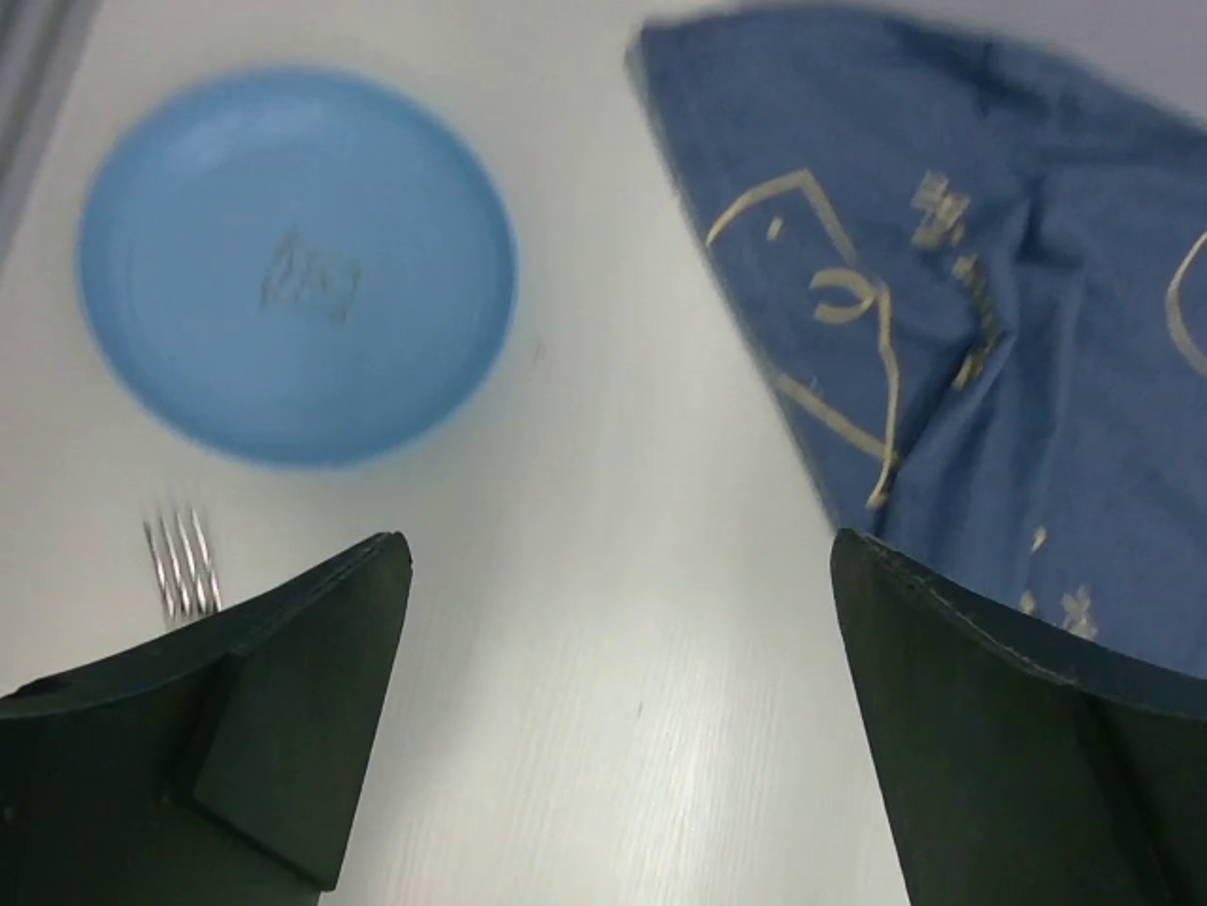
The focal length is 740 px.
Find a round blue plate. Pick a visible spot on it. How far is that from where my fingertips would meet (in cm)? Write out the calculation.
Where the fingertips would meet: pixel (617, 549), depth ≈ 14.9 cm
Round blue plate: pixel (295, 253), depth ≈ 36.3 cm
Ahead = object depth - fingertip depth = 36.3 - 14.9 = 21.4 cm
Right of the fingertips ≈ -15.9 cm
Down from the fingertips ≈ -11.8 cm
Straight-line distance = √(ahead² + right² + down²) = √(21.4² + (-15.9)² + (-11.8)²) = 29.2 cm
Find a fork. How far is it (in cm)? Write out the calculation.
Position in the image: (178, 542)
Edges: (155, 571), (212, 558)
Span in the image = √((212 - 155)² + (571 - 558)²) = 58 px
Physical span ≈ 2.5 cm
Distance from the camera = focal length · physical span / span in the image = 740 · 2.5 / 58 = 31.9 cm
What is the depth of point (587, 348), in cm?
39.5
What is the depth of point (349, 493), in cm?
36.1
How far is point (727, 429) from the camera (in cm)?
40.9
